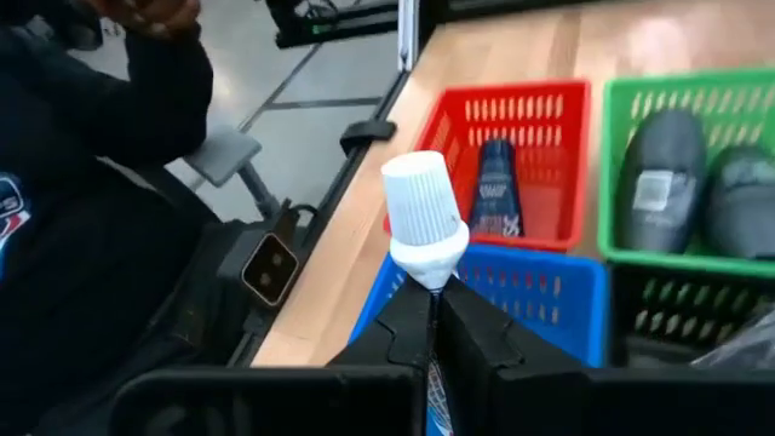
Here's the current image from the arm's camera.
- With 12 o'clock as straight ahead, which is closer to the direction of the green tray located at (713, 99) for a viewer at the camera looking where it looks: 3 o'clock or 9 o'clock?
1: 3 o'clock
2: 9 o'clock
- 1
- If the white-and-blue tube located at (423, 224) were perfectly sharp in this shot, would any blur on the dark blue tube located at (495, 189) come from it being behind the focus or in front of the focus?
1: in front of the focus
2: behind the focus
- 2
- With only the camera's flash as light, would the white-and-blue tube located at (423, 224) receive more flash light than the dark blue tube located at (495, 189)?
1: no
2: yes
- 2
